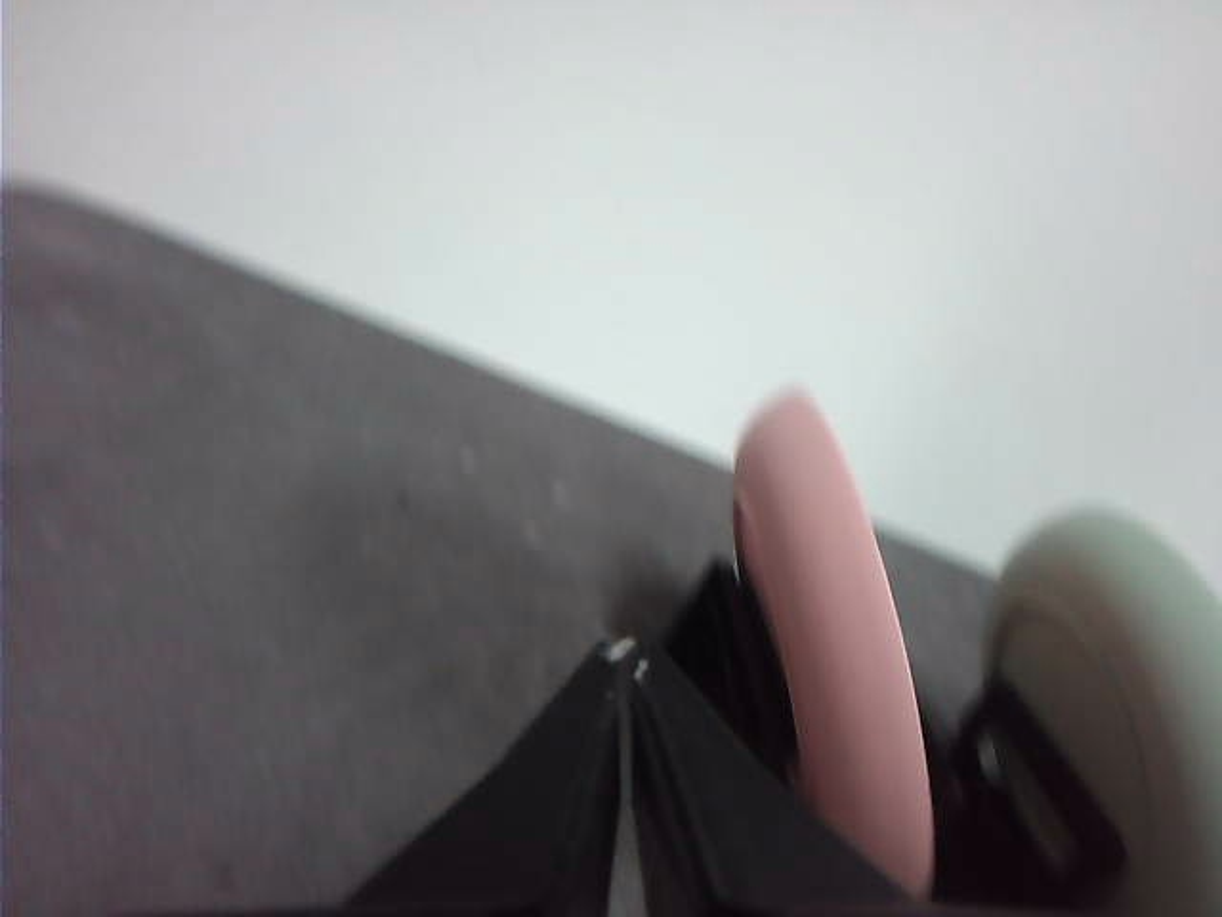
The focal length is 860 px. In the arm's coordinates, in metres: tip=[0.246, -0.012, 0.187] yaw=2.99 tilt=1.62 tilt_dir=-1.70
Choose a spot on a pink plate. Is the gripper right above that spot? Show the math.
Pink plate: at (825, 631)
Where the gripper would land: below the picture
Error right in the picture ≈ 0.078 m
Error up in the picture ≈ 0.121 m
Picture right, in the arm's axes = (cos(yaw), sin(yaw)) = (cos(2.99), sin(2.99)) = (-0.989, 0.151)
Picture up, in the arm's axes = (-sin(yaw), cos(yaw)) = (-0.151, -0.989)
Move = error right × picture right + error up × picture up = 0.078 × (-0.989, 0.151) + 0.121 × (-0.151, -0.989) = (-0.095, -0.108) m
Target = tip + move = (0.246, -0.012) + (-0.095, -0.108) = (0.151, -0.120) m
Length of the move = √((-0.095)² + (-0.108)²) = 0.144 m
Lined up (within 0.02 m)? 0.144 ≥ 0.02, so no
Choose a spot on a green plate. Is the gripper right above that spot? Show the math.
Green plate: at (1108, 707)
Where the gripper would land: below the picture
Error right in the picture ≈ 0.219 m
Error up in the picture ≈ 0.182 m
Picture right, in the arm's axes = (cos(yaw), sin(yaw)) = (cos(2.99), sin(2.99)) = (-0.989, 0.151)
Picture up, in the arm's axes = (-sin(yaw), cos(yaw)) = (-0.151, -0.989)
Move = error right × picture right + error up × picture up = 0.219 × (-0.989, 0.151) + 0.182 × (-0.151, -0.989) = (-0.244, -0.147) m
Target = tip + move = (0.246, -0.012) + (-0.244, -0.147) = (0.002, -0.159) m
Length of the move = √((-0.244)² + (-0.147)²) = 0.285 m
Lined up (within 0.02 m)? 0.285 ≥ 0.02, so no
